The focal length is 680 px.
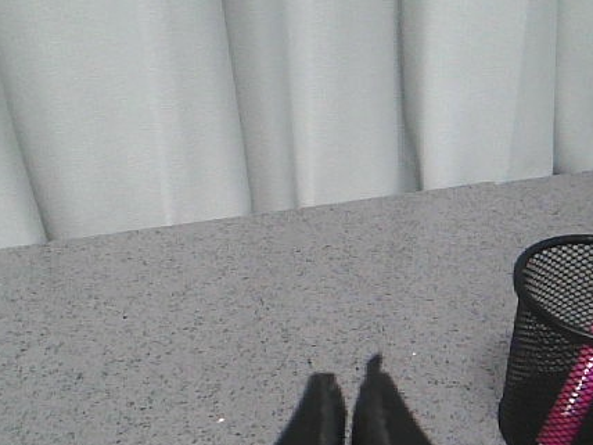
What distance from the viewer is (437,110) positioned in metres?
0.572

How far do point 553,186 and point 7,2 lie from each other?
45.2 cm

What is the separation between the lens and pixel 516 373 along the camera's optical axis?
1.077 ft

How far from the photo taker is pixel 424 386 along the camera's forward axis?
15.48 inches

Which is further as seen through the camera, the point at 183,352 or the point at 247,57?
the point at 247,57

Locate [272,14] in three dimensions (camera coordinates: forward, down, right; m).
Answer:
(0.508, -0.153, -0.017)

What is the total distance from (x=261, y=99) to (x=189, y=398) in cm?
25.4

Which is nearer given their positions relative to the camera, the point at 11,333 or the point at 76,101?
the point at 11,333

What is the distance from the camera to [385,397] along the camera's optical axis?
99mm

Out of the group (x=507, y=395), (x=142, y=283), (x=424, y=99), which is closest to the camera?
(x=507, y=395)

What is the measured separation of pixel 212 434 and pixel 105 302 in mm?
147

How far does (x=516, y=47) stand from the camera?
540 millimetres

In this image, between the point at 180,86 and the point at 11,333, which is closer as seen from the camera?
the point at 11,333

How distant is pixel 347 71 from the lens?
0.532 m

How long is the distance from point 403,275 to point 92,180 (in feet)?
0.834

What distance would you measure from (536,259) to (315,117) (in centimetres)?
25.0

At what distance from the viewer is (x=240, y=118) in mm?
547

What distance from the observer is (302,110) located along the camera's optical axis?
53.7cm

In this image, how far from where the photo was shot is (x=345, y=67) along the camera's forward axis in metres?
0.529

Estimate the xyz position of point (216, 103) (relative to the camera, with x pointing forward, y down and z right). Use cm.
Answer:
(51.4, -8.8, -5.9)

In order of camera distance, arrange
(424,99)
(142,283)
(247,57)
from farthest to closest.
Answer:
(424,99), (247,57), (142,283)

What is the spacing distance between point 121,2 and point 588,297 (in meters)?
0.352

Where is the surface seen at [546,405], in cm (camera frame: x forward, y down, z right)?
(31.7, 8.7, 11.9)
